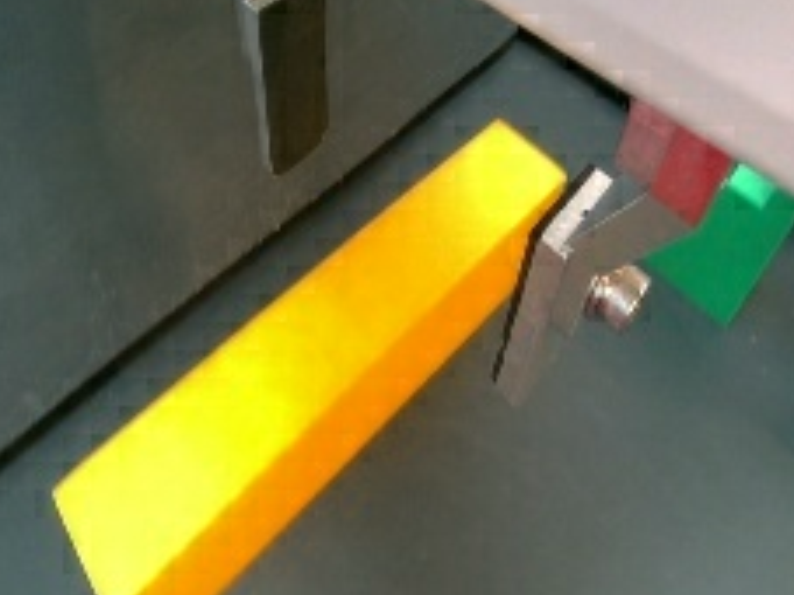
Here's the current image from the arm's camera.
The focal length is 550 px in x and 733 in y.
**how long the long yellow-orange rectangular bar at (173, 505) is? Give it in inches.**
7.7

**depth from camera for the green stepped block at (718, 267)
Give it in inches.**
8.7

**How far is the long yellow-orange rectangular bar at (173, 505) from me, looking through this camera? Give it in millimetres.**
155

